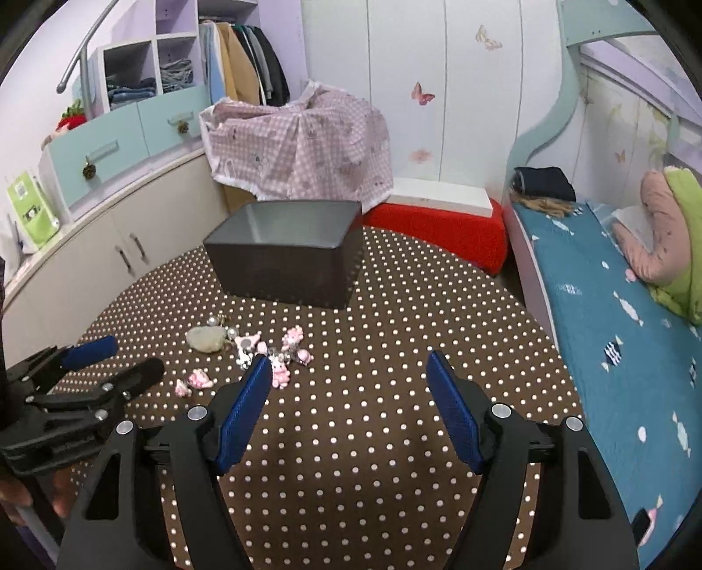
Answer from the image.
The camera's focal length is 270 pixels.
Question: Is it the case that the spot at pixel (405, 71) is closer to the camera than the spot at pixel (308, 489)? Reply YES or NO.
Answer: NO

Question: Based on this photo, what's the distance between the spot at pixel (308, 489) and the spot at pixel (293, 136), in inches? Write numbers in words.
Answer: thirty-four inches

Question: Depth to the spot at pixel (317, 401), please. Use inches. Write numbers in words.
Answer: seven inches

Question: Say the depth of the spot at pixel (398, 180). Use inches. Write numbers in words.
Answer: fifty-five inches

